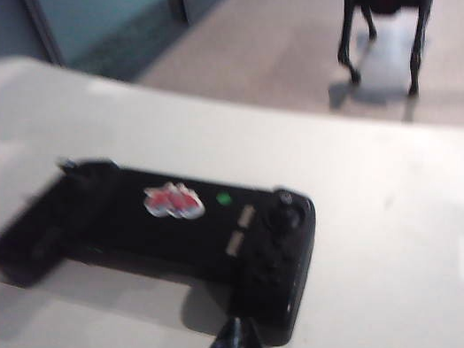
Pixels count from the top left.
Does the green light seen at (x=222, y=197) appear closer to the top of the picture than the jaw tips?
yep

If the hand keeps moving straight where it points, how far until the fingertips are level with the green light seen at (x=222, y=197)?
19.4 centimetres

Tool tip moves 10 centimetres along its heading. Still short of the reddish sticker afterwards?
yep

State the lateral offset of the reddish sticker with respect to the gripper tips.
left by 7.3 centimetres

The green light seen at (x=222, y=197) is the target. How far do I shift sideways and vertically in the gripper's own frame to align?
left by 3.8 centimetres and down by 10.3 centimetres

